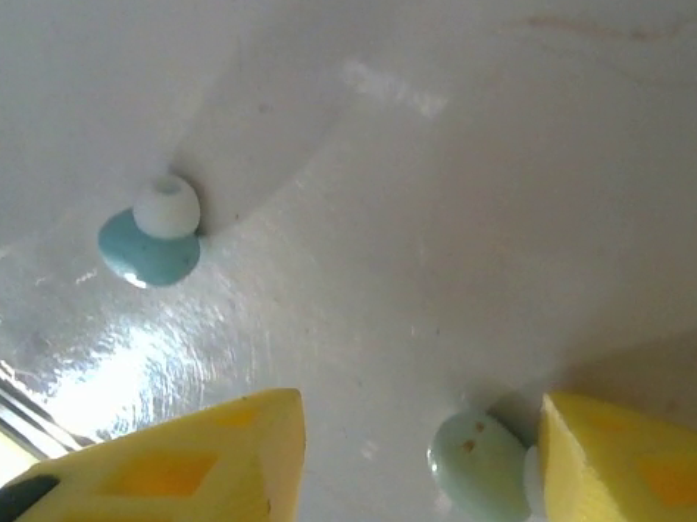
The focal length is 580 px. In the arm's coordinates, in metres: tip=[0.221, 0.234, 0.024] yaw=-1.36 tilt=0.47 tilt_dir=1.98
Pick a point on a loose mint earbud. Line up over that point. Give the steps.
Loose mint earbud: pixel (483, 469)
Where the gripper would land: (452, 365)
Gap right in the image ≈ 0.010 m
Gap up in the image ≈ -0.009 m
Image right, in the arm's axes = (cos(yaw), sin(yaw)) = (cos(-1.36), sin(-1.36)) = (0.209, -0.978)
Image up, in the arm's axes = (-sin(yaw), cos(yaw)) = (0.978, 0.209)
Move = gap right · image right + gap up · image up = 0.010 · (0.209, -0.978) + (-0.009) · (0.978, 0.209) = (-0.007, -0.012) m
New position = tip + move = (0.221, 0.234) + (-0.007, -0.012) = (0.214, 0.222) m
Length of the move = √((-0.007)² + (-0.012)²) = 0.014 m
Lined up before the move (within 0.02 m)? 0.014 < 0.02, so yes
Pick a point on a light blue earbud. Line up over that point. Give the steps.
Light blue earbud: pixel (152, 243)
Where the gripper would land: (452, 365)
Gap right in the image ≈ -0.060 m
Gap up in the image ≈ 0.013 m
Image right, in the arm's axes = (cos(yaw), sin(yaw)) = (cos(-1.36), sin(-1.36)) = (0.209, -0.978)
Image up, in the arm's axes = (-sin(yaw), cos(yaw)) = (0.978, 0.209)
Move = gap right · image right + gap up · image up = -0.060 · (0.209, -0.978) + 0.013 · (0.978, 0.209) = (0.000, 0.061) m
New position = tip + move = (0.221, 0.234) + (0.000, 0.061) = (0.221, 0.295) m
Length of the move = √(0.000² + 0.061²) = 0.061 m
Lined up before the move (within 0.02 m)? 0.061 ≥ 0.02, so no
